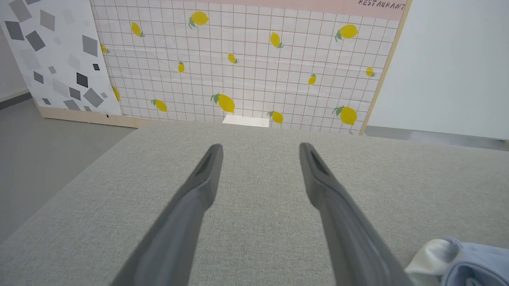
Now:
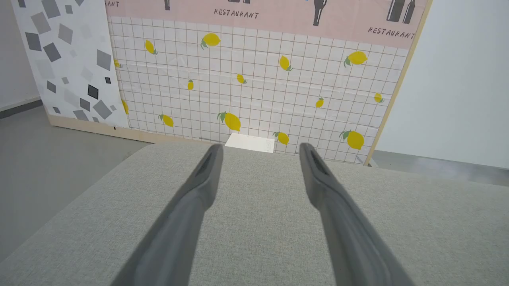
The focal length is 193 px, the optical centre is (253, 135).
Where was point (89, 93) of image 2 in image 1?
[78, 82]
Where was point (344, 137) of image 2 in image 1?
[337, 113]
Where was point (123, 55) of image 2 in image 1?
[110, 39]
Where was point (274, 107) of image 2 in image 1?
[267, 86]
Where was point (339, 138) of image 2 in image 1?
[333, 114]
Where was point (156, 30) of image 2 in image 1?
[141, 11]
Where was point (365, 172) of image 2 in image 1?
[356, 139]
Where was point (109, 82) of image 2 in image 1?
[97, 68]
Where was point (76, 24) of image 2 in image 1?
[57, 9]
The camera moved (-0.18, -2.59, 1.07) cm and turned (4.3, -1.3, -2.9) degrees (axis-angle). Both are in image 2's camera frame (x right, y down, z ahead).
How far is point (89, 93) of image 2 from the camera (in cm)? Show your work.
Match in image 1: (78, 82)
Lens distortion: too large to triangulate
Depth by eye ≈ 101.5 cm
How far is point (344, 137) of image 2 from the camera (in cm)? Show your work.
Match in image 1: (337, 113)
Lens distortion: small
Without the rotation = (337, 113) rotated by (-4.3, 1.3, 2.9) degrees = (342, 132)
Shift in y = 132 - 137 = -5 px, too small to triangulate
Depth by eye ≈ 91.6 cm
